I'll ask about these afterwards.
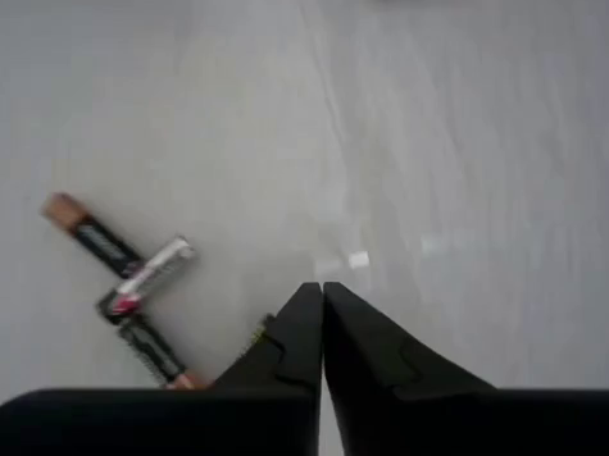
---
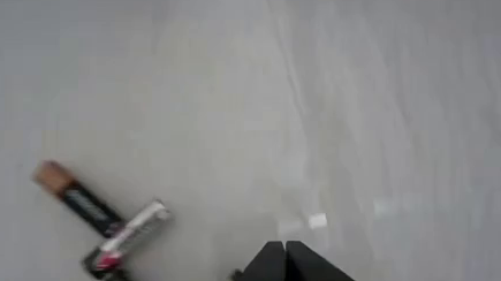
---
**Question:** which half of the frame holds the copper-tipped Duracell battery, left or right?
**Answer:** Left.

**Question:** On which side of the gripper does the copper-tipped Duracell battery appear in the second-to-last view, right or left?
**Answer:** Left.

